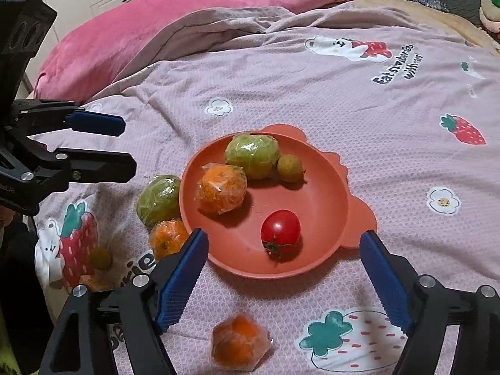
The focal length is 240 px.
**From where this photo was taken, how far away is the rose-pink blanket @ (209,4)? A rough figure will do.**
That's 41 cm.

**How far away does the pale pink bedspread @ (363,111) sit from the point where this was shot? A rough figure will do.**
Approximately 27 cm.

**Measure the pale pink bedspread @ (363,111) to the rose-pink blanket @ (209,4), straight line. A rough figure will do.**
Approximately 43 cm.

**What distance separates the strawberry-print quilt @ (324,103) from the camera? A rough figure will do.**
28 cm.

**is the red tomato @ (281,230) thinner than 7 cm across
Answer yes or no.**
yes

